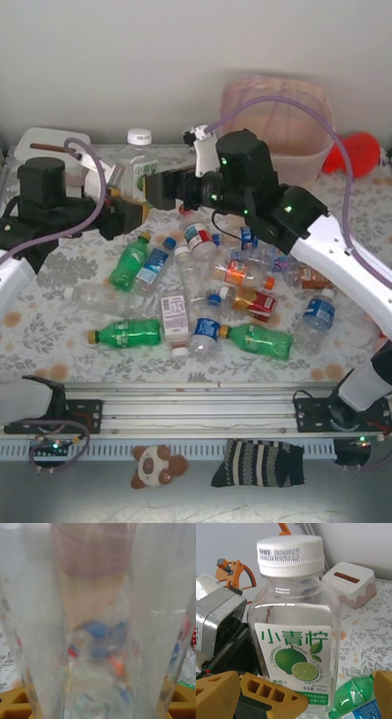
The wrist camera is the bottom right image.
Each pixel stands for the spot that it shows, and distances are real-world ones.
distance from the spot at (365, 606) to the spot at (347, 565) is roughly 185mm
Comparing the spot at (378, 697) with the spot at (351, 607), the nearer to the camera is the spot at (378, 697).
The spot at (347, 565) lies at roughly 626mm from the camera.
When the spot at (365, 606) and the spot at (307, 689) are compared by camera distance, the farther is the spot at (365, 606).
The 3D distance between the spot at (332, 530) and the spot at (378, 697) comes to 728mm.
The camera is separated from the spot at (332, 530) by 665mm.
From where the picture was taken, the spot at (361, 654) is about 470mm away.
